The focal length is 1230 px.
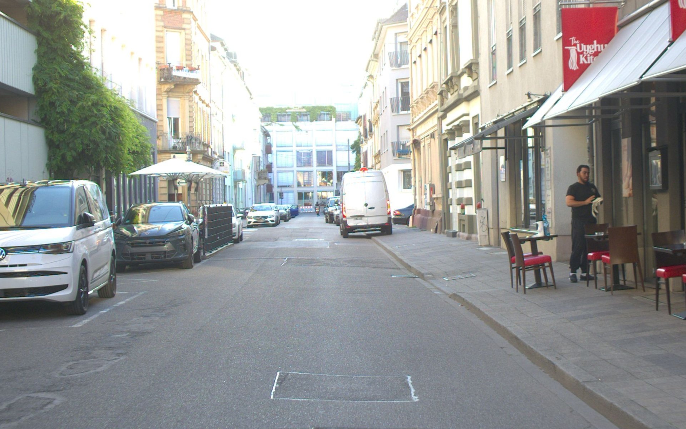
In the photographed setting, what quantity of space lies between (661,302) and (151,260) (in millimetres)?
15179

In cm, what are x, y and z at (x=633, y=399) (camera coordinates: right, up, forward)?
(210, -133, 887)

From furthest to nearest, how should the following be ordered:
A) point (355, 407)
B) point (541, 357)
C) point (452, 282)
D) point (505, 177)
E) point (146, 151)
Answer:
point (146, 151) → point (505, 177) → point (452, 282) → point (541, 357) → point (355, 407)

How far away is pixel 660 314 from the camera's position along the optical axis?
13.7 meters

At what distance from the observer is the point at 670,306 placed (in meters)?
14.2

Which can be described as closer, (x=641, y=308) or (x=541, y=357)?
(x=541, y=357)

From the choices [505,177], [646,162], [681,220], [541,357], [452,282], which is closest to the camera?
[541,357]

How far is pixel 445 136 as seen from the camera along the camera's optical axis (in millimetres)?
47234

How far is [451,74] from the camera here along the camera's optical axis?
43967 millimetres

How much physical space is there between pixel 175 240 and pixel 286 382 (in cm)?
1779

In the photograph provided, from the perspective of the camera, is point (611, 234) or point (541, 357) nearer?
point (541, 357)

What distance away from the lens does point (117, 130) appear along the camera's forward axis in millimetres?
33200

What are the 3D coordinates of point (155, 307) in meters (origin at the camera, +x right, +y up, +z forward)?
(-2.67, -1.32, 17.45)

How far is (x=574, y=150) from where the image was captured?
906 inches

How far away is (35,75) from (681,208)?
65.5ft

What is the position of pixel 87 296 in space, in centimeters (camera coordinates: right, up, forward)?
(-343, -109, 1643)

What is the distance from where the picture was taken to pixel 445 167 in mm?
47719

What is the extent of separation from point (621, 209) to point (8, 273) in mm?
9207

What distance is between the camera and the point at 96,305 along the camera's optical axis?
16.9 metres

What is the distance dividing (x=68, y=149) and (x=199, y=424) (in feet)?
83.5

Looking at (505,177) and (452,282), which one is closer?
(452,282)

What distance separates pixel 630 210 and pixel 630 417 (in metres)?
11.1

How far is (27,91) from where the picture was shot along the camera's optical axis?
30.8 metres
